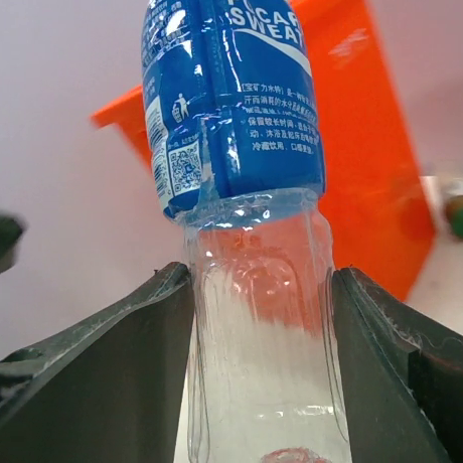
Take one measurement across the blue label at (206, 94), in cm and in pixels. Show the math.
True size ≈ 5.2 cm
Endpoints: (145, 103), (311, 79)
Size in the image = √((311 − 145)² + (103 − 79)²) = 168 px
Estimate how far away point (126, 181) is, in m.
0.836
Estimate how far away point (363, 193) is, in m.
0.496
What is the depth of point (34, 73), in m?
0.728
